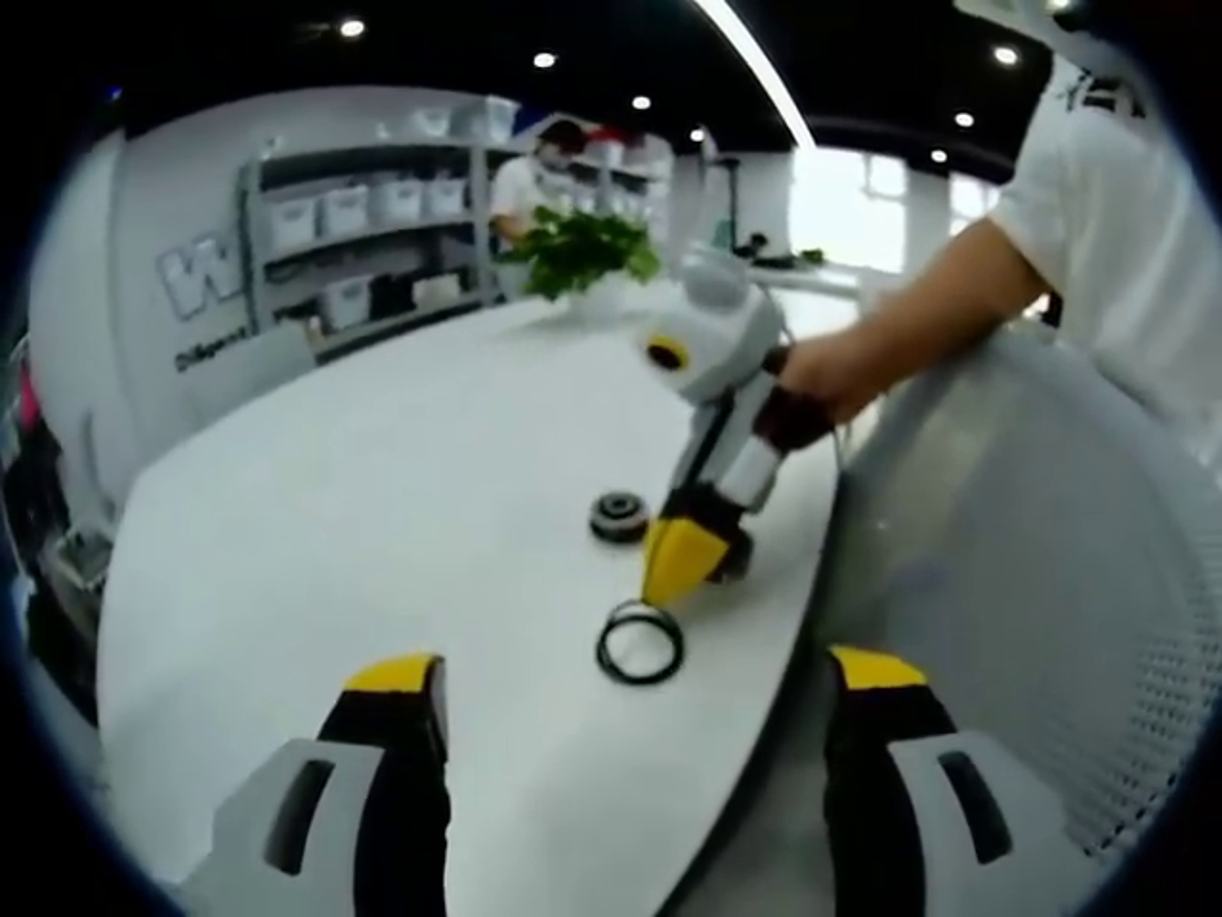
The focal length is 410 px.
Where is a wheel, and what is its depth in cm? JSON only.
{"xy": [619, 516], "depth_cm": 27.5}
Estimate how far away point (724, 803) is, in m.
0.129
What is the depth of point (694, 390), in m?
0.239
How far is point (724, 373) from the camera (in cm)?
21.1
